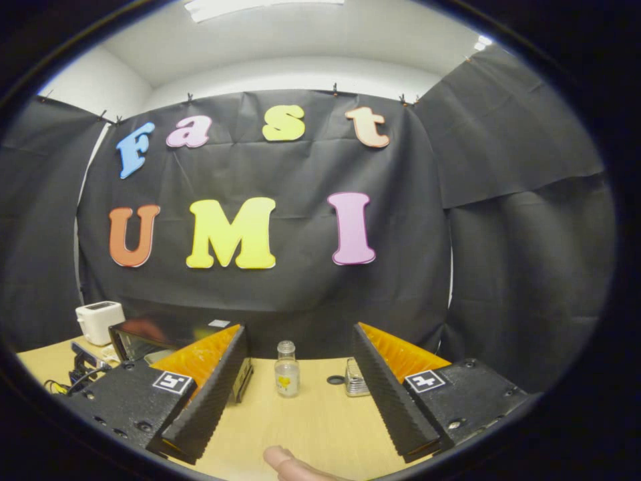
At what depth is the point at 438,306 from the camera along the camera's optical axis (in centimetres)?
79.3

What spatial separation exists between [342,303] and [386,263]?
0.792 feet

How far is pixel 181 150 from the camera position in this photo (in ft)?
2.456

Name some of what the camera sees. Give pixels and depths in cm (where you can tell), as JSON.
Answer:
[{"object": "bottle", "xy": [286, 368], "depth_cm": 40.0}, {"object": "oven", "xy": [146, 334], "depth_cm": 35.1}, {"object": "toaster", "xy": [99, 321]}]

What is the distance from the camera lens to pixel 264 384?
456 millimetres

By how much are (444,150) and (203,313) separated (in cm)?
129.4

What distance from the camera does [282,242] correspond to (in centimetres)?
77.3

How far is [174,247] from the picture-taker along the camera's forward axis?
70.9 cm

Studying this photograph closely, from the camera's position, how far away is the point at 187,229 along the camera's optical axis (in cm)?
72.7

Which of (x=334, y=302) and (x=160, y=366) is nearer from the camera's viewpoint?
(x=160, y=366)

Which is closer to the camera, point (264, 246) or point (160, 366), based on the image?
point (160, 366)

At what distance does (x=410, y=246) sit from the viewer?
82.0 centimetres

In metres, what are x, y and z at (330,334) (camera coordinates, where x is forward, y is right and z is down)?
(0.741, 0.048, 0.401)

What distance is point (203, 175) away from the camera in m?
0.762

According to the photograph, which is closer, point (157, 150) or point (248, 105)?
point (157, 150)

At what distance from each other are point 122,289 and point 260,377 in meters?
0.764

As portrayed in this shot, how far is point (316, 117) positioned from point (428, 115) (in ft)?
1.935

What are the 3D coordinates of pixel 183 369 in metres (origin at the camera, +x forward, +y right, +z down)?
(0.071, -0.066, 0.074)
